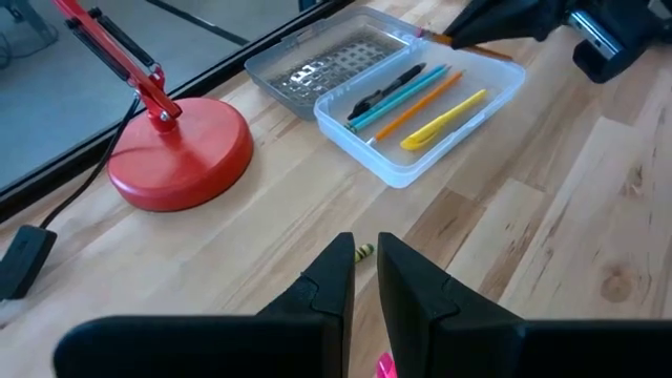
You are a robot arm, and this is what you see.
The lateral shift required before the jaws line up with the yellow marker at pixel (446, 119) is 10.9 centimeters right.
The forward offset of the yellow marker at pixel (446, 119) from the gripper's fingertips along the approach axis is 28.5 centimeters.
